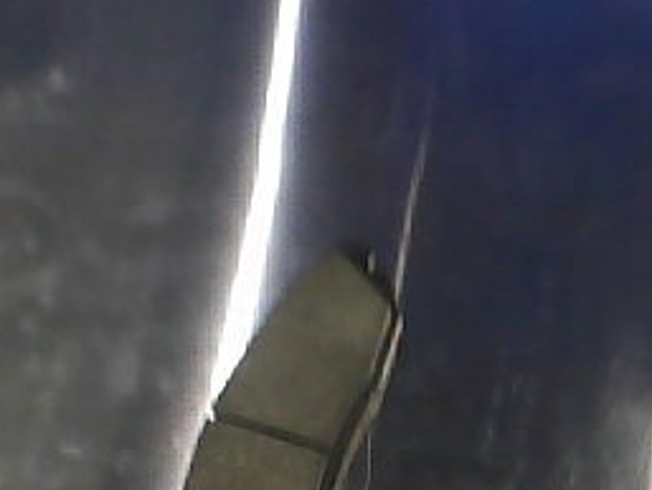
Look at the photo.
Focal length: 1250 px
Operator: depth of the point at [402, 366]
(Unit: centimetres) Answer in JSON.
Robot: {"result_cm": 31.9}
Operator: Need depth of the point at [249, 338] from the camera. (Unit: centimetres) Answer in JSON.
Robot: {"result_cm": 33.1}
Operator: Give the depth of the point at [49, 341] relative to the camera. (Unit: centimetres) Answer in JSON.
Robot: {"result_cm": 33.9}
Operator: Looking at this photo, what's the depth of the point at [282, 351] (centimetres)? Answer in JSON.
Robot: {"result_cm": 31.5}
